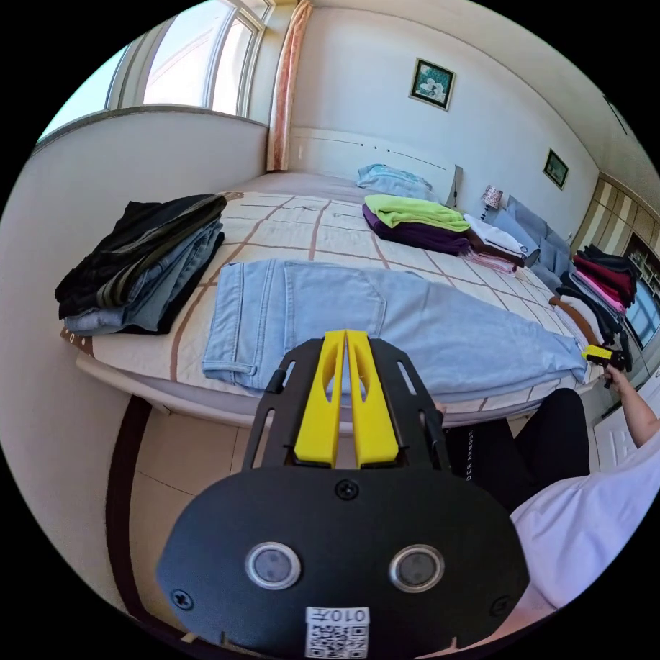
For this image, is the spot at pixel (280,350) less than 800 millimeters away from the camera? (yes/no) Yes
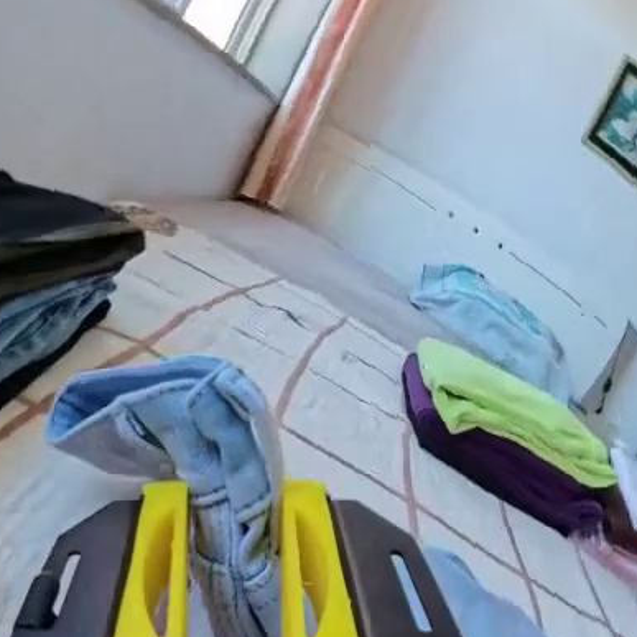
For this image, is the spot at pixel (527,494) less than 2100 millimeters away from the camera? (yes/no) Yes
